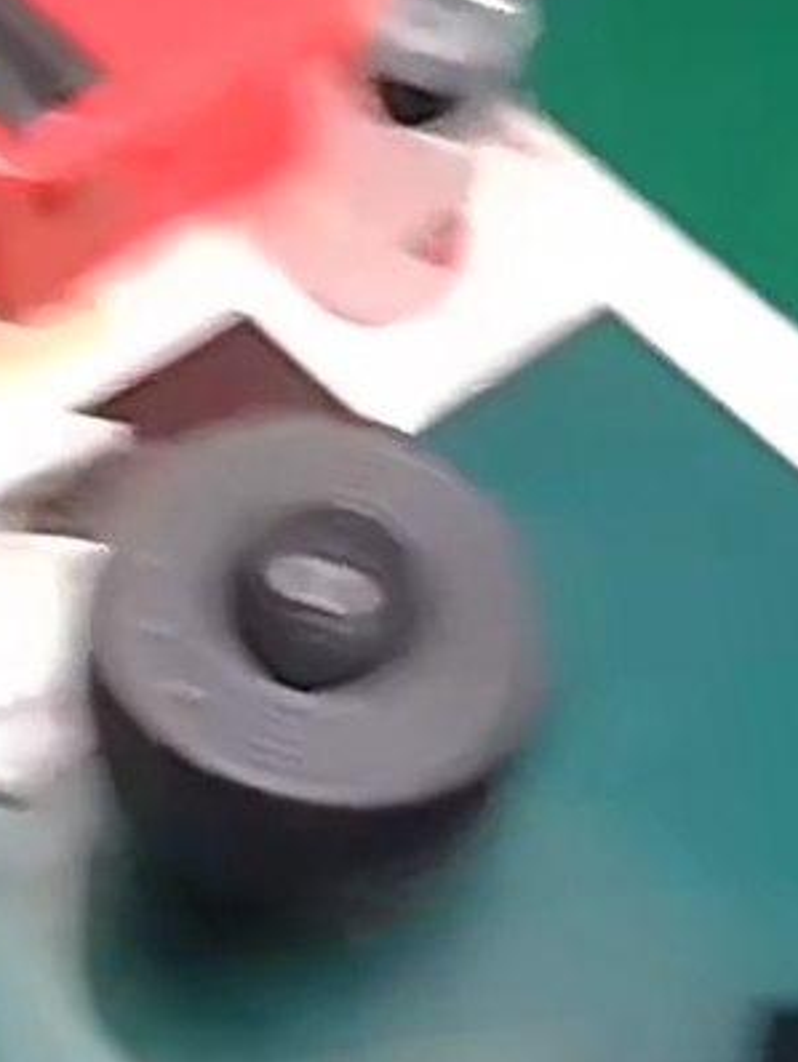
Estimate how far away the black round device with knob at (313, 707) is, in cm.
49.8
